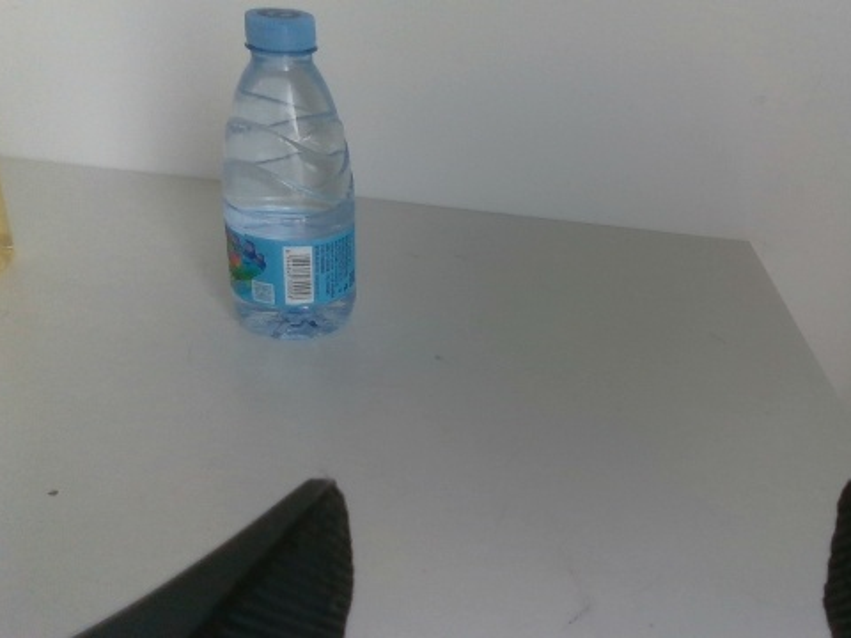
end effector line-up move for the bottle seen at column 288, row 169 - 139 mm to the left, 6 mm up
the bottle seen at column 288, row 169 along-axis offset from the gripper tips - 300 mm
